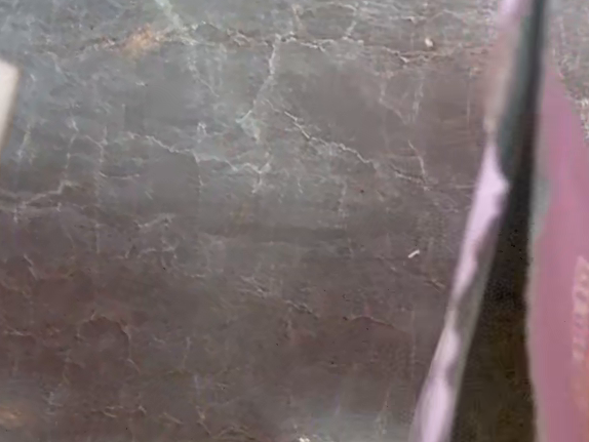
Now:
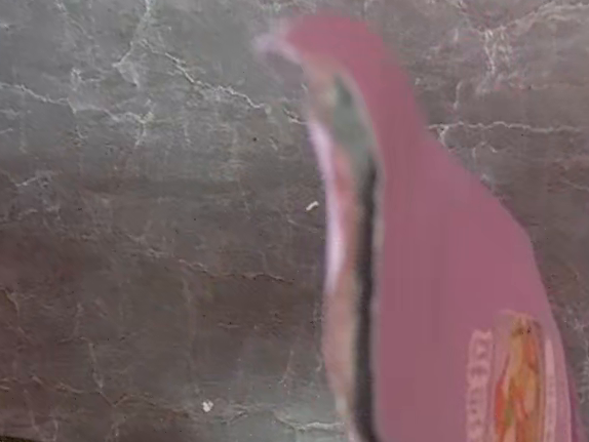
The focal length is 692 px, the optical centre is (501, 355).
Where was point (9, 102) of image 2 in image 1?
[139, 151]
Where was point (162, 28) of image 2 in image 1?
[283, 89]
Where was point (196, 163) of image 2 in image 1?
[307, 211]
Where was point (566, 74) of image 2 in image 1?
out of view
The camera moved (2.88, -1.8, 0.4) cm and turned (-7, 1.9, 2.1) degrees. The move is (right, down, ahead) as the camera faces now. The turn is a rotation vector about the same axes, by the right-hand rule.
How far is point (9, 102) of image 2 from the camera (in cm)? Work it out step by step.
In image 1: (139, 151)
Lens distortion: small, but non-square pixels can throw off triangulation
Depth ≈ 28.8 cm
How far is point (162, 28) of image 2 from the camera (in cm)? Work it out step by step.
In image 1: (283, 89)
Lens distortion: small, but non-square pixels can throw off triangulation
Depth ≈ 29.3 cm
